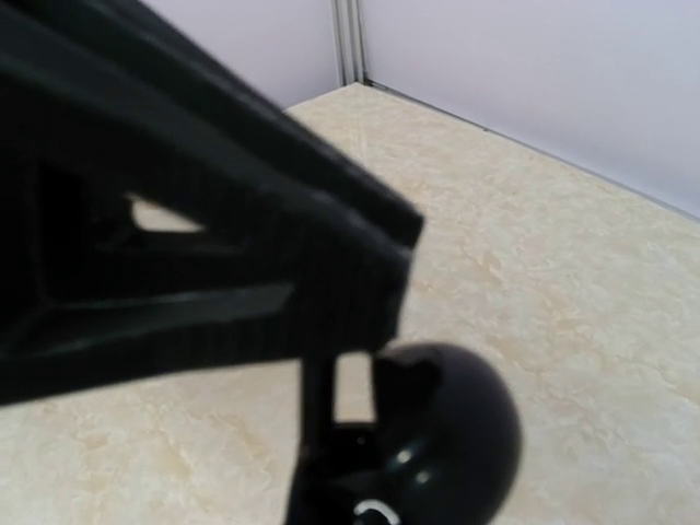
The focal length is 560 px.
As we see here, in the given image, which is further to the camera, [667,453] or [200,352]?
[667,453]

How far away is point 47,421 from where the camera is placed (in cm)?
39.9

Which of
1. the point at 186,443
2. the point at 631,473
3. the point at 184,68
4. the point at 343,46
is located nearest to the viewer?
the point at 184,68

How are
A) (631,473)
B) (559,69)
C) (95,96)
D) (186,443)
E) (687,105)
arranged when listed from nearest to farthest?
(95,96) < (631,473) < (186,443) < (687,105) < (559,69)

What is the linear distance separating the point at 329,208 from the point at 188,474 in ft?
1.11

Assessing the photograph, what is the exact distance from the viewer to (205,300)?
0.269ft

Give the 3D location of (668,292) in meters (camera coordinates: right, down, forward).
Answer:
(0.280, 0.026, 0.442)

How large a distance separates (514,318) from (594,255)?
0.12 meters

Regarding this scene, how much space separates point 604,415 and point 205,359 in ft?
1.17

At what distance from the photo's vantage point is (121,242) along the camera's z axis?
110 millimetres

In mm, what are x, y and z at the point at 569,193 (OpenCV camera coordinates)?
(241, -75, 573)

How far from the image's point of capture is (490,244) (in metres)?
0.52

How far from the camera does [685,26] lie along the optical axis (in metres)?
0.47

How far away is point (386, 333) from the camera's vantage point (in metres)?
0.08

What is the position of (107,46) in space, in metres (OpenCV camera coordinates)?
(-0.036, -0.033, 0.077)

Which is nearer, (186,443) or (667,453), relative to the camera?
(667,453)

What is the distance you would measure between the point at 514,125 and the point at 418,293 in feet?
1.15

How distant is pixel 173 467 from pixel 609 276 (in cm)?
39.0

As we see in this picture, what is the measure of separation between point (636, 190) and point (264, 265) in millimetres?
637

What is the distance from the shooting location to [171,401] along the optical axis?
407 millimetres

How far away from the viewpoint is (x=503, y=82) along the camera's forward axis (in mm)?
688

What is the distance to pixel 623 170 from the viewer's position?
0.60 m

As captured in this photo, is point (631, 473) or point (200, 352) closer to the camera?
point (200, 352)
